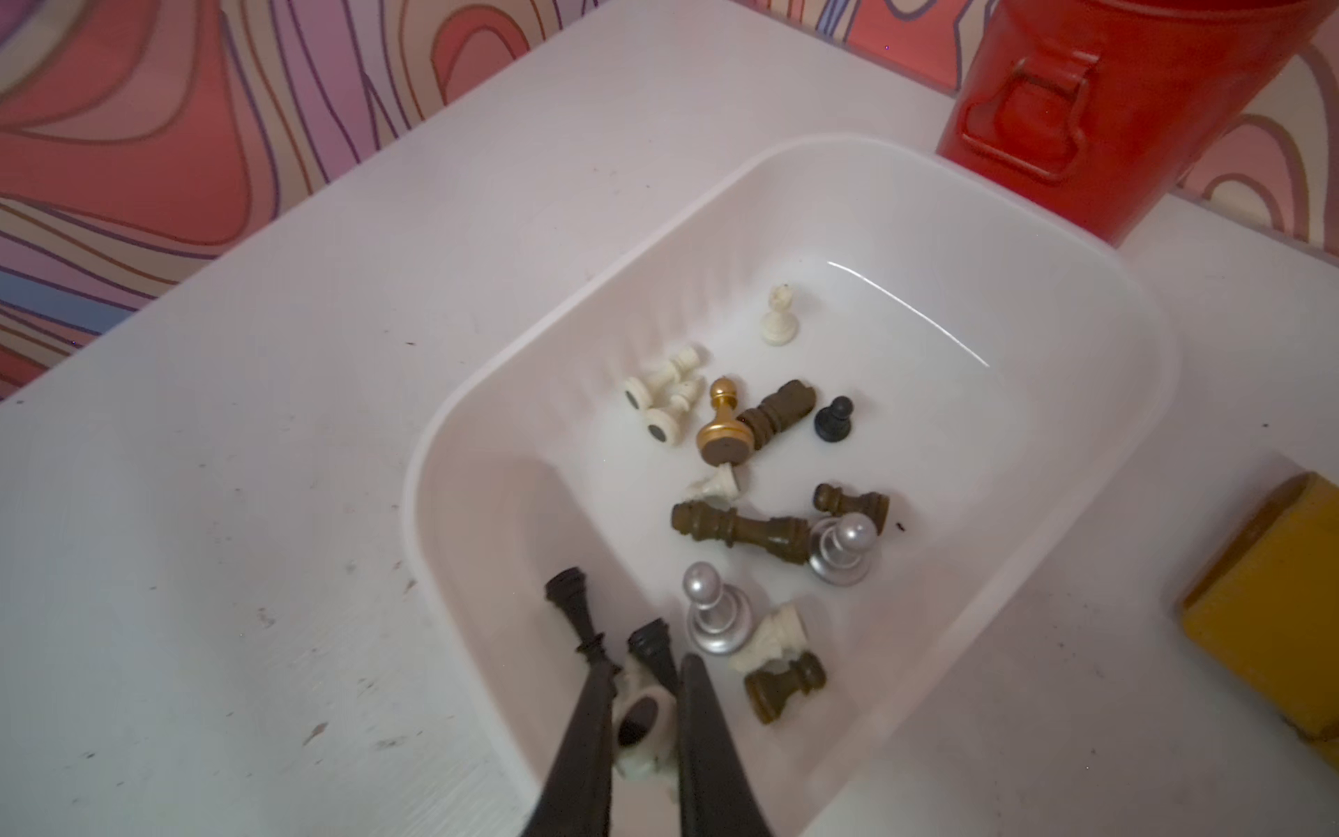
What's the depth to the white pawn at 778,321 (centimeters)? Tell me briefly.
Answer:
Looks like 24.2 cm.
How wide is the silver pawn at 718,602 where the fingers would close on it (centimeters)? Answer in a sentence.
Answer:
My estimate is 2.4 cm.
For the log: distance between the white pawn at 778,321 and the silver pawn at 718,602 (centimeters)? Tell me briefly.
Answer:
13.5 cm or so.
